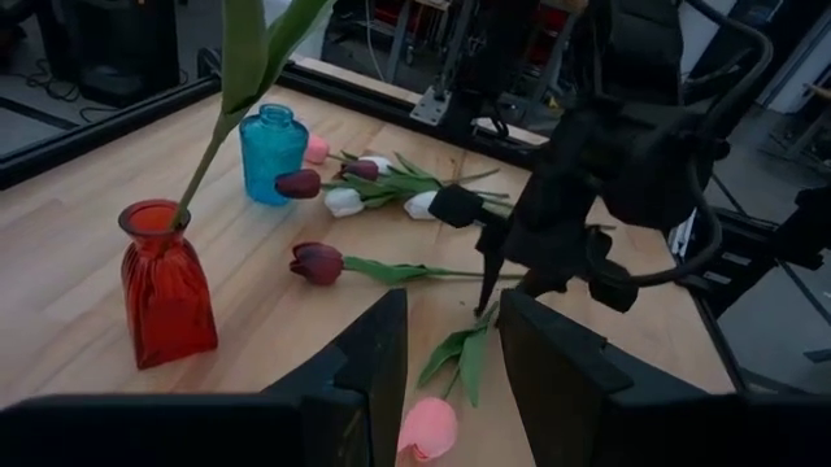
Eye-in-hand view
L/R of the flower stem at <457, 370> w.r.t. gripper: right
the flower stem at <457, 370> approach depth from the fingertips: 204 mm
